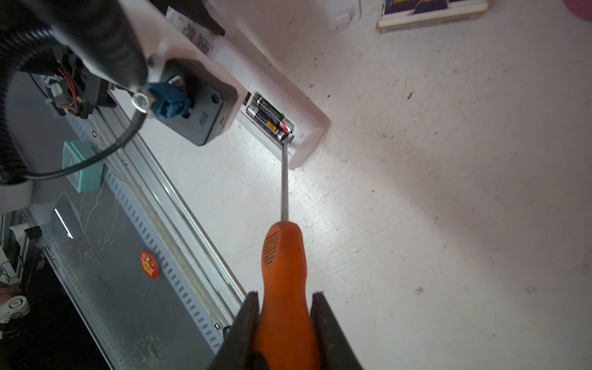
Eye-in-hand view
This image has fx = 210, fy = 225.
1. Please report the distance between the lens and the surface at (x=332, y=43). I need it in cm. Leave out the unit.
17
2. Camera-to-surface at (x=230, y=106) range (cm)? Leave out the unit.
11
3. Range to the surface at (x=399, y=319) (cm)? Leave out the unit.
20
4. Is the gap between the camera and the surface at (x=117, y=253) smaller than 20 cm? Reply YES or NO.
NO
